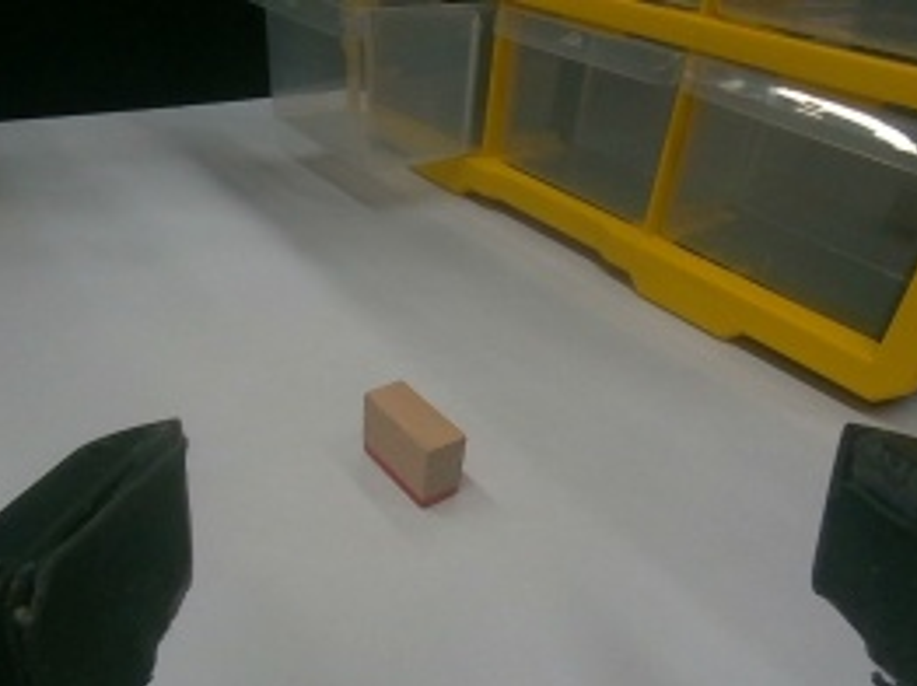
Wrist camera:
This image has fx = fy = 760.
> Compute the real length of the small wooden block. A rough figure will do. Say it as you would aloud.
Four centimetres.
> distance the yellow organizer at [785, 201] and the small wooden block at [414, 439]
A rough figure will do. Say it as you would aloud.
Nineteen centimetres.
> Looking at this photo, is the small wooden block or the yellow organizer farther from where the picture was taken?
The yellow organizer.
